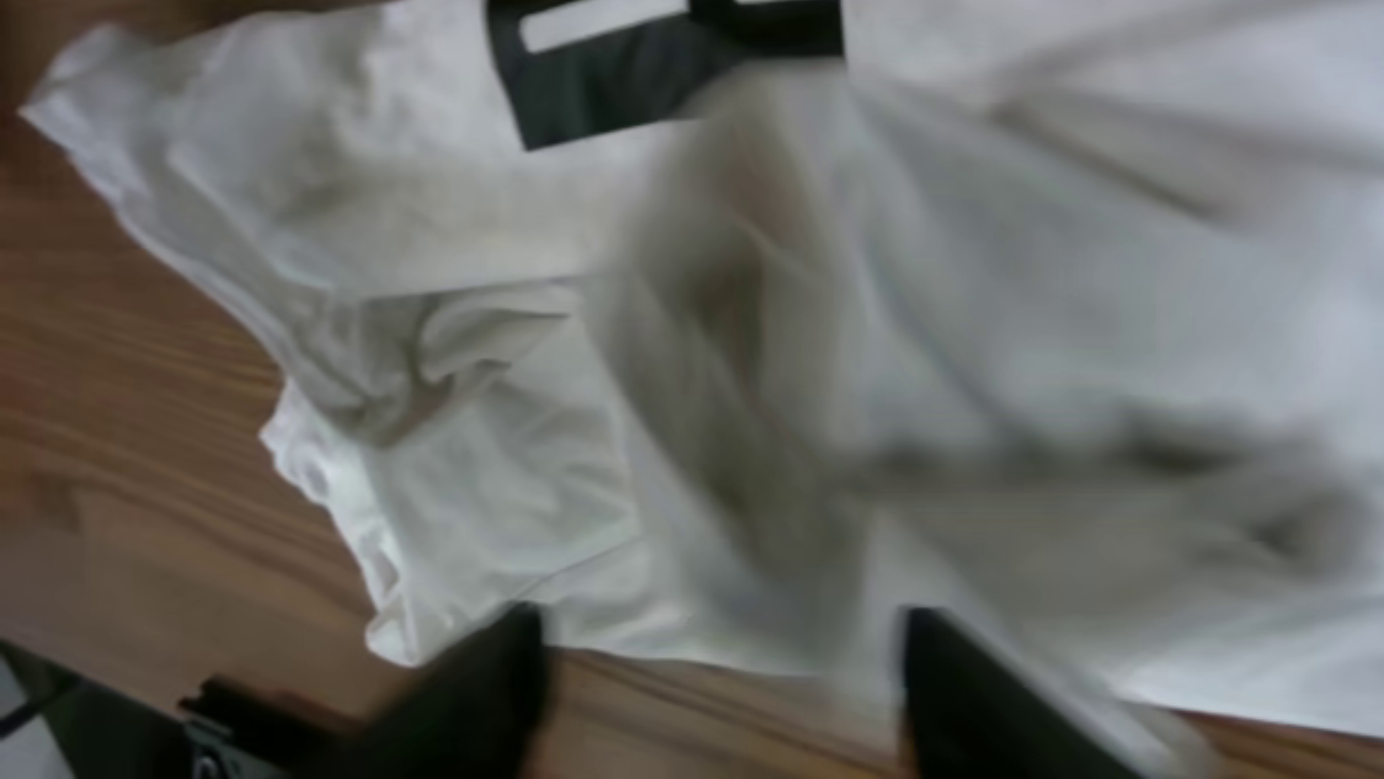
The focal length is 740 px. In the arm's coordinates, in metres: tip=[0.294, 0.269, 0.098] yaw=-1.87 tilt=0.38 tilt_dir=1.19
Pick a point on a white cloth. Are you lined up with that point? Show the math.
White cloth: at (291, 142)
Spot straight below the gripper: (871, 371)
Error right in the image ≈ -0.165 m
Error up in the image ≈ 0.046 m
Image right, in the arm's axes = (cos(yaw), sin(yaw)) = (cos(-1.87), sin(-1.87)) = (-0.295, -0.956)
Image up, in the arm's axes = (-sin(yaw), cos(yaw)) = (0.956, -0.295)
Move = error right × image right + error up × image up = -0.165 × (-0.295, -0.956) + 0.046 × (0.956, -0.295) = (0.093, 0.144) m
New position = tip + move = (0.294, 0.269) + (0.093, 0.144) = (0.387, 0.413) m
Length of the move = √(0.093² + 0.144²) = 0.171 m
Lined up (within 0.02 m)? 0.171 ≥ 0.02, so no
